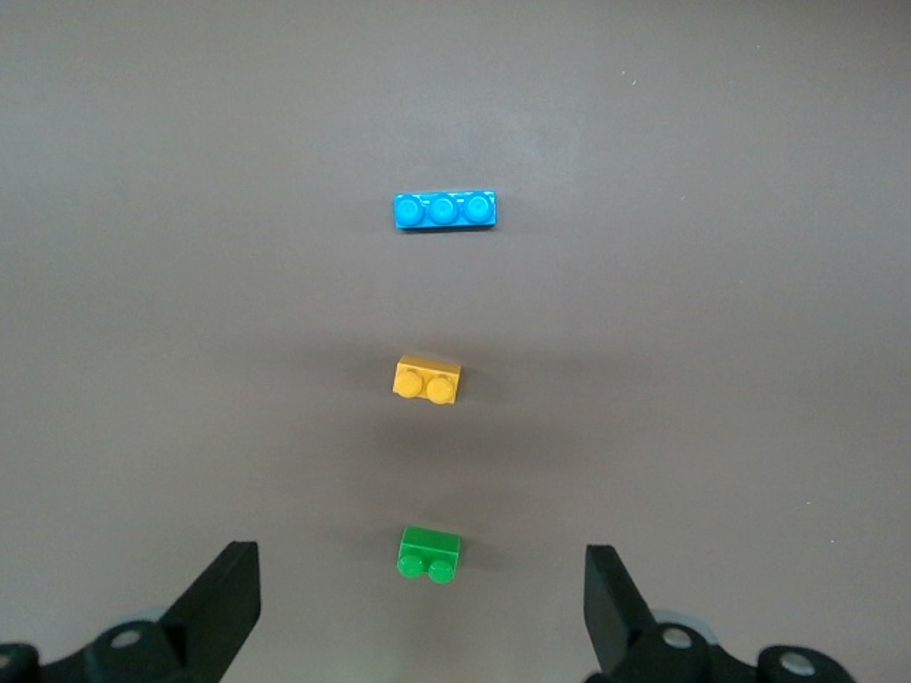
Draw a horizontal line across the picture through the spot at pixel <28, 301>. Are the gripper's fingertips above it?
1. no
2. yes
1. no
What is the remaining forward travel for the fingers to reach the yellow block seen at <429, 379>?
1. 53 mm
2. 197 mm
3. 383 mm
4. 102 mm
3. 383 mm
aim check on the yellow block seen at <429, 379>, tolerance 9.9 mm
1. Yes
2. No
2. No
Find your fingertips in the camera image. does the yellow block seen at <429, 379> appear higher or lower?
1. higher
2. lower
1. higher
